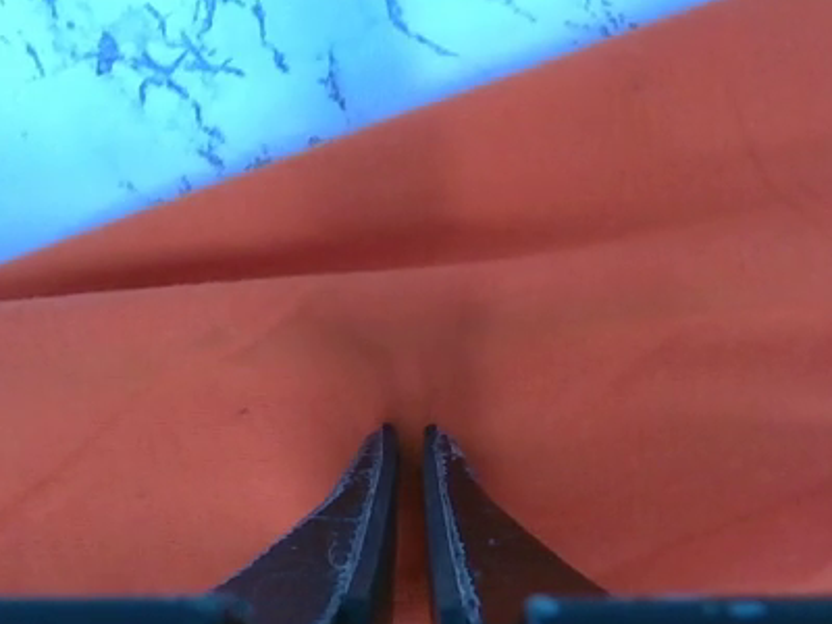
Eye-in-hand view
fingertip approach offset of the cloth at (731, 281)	0.020 m
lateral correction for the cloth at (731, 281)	right by 0.057 m
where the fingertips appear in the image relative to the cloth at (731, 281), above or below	below
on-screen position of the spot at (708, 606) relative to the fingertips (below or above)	below
